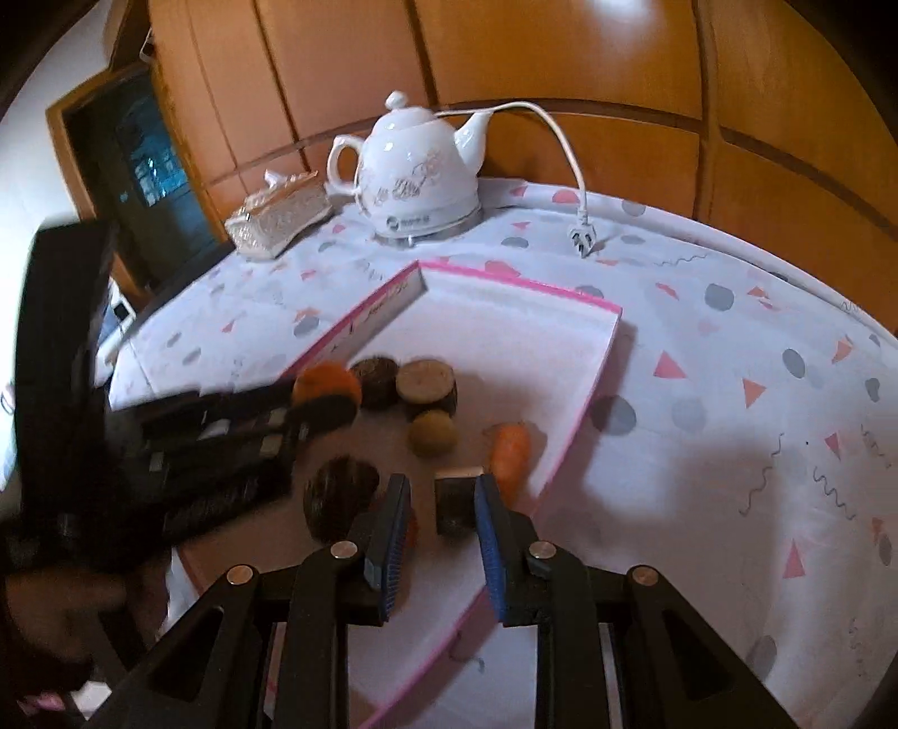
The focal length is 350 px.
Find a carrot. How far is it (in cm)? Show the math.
Pixel: (509, 449)
Edge pixels: (488, 461), (529, 467)
Size in the image = √((529 - 488)² + (467 - 461)²) = 41 px
Physical size ≈ 2.2 cm
Depth = focal length × physical size / size in the image = 350 × 2.2 / 41 = 18.8 cm
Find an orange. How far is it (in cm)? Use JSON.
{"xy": [326, 382], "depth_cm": 17.0}
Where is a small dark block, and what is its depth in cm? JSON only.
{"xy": [455, 502], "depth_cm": 13.5}
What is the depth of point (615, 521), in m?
0.15
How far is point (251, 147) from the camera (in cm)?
66.2
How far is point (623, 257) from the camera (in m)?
0.31
